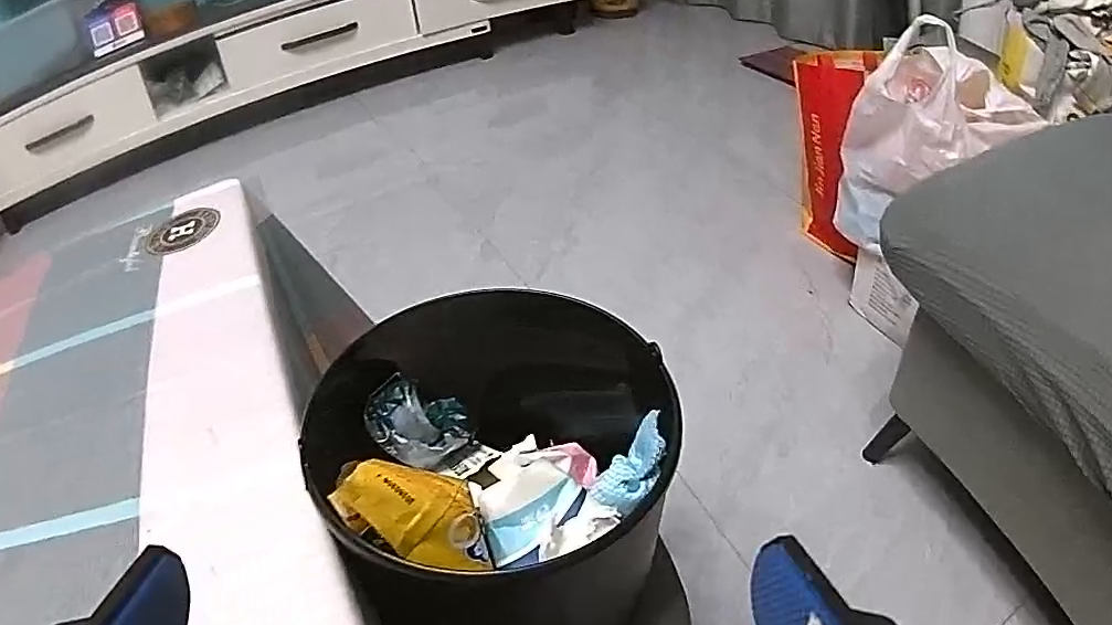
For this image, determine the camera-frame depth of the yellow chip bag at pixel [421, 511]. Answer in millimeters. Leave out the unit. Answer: 328
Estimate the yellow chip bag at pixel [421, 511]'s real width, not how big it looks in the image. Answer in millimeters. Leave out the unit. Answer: 44
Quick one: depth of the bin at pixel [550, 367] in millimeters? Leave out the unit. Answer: 476
